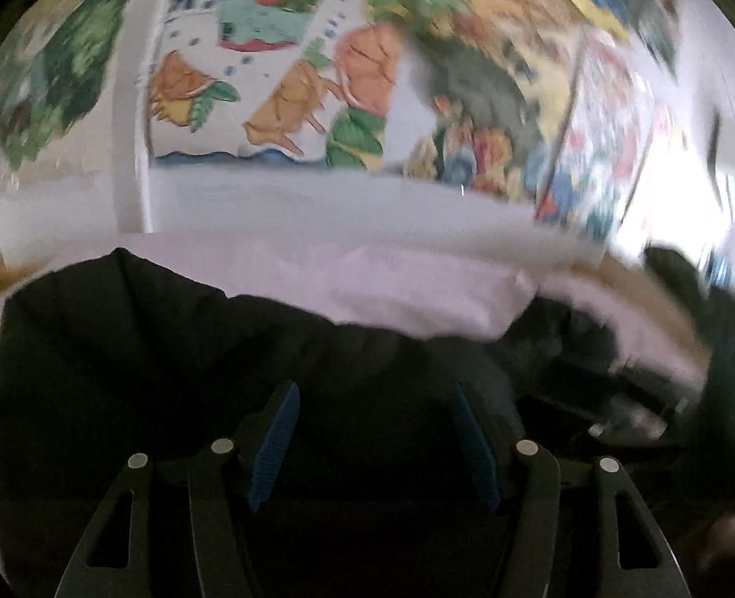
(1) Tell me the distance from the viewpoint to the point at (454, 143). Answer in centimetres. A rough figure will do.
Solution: Roughly 34 centimetres from the viewpoint.
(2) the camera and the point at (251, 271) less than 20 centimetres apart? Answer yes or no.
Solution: no
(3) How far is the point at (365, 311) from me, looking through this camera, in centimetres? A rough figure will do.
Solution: Approximately 26 centimetres.
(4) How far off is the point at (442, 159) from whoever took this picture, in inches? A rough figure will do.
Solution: I'd estimate 14 inches.
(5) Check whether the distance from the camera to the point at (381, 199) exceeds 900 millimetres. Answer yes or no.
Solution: no
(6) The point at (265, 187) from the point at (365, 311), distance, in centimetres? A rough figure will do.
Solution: My estimate is 18 centimetres.
